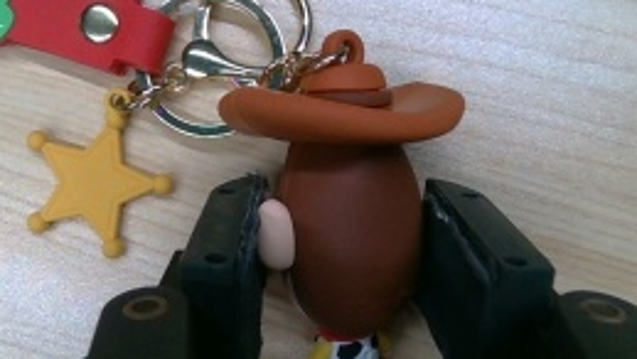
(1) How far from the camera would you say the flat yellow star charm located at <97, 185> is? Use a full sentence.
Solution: The flat yellow star charm located at <97, 185> appears at a camera distance of 10.8 centimetres.
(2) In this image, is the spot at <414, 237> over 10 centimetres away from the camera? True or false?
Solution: False
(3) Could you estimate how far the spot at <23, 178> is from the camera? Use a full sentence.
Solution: Measured from the camera, the spot at <23, 178> is 11.0 centimetres away.
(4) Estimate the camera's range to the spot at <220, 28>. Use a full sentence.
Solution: Seen from the camera, the spot at <220, 28> lies at a depth of 11.3 centimetres.
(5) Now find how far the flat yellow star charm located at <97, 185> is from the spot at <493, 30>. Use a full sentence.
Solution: Going straight from the spot at <493, 30> to the flat yellow star charm located at <97, 185> covers 8.9 centimetres.
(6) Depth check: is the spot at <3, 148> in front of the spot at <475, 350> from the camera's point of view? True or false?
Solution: False
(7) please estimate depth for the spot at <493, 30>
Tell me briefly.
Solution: The spot at <493, 30> is at a depth of 11.5 centimetres.
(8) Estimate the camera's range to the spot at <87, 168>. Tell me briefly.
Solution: The spot at <87, 168> is at a depth of 10.9 centimetres.
